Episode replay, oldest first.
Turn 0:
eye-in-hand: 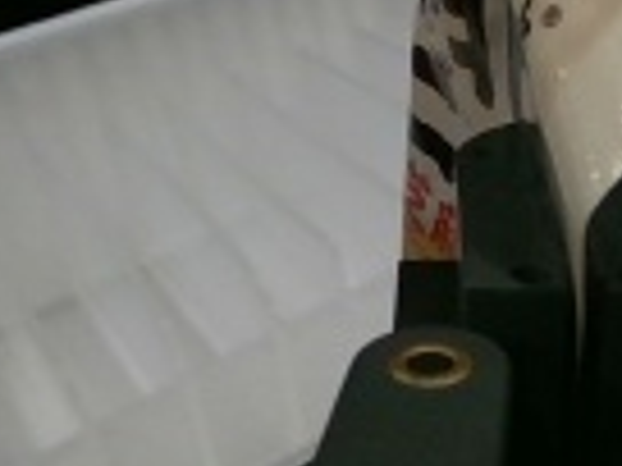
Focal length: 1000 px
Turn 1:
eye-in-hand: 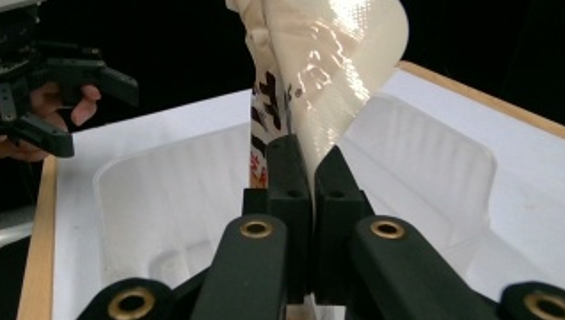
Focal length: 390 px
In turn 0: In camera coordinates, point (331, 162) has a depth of 0.389 m.
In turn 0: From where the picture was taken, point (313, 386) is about 0.270 m away.
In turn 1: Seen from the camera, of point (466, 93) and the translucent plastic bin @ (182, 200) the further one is point (466, 93).
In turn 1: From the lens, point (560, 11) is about 1.191 m away.
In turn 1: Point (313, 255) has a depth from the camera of 0.086 m.
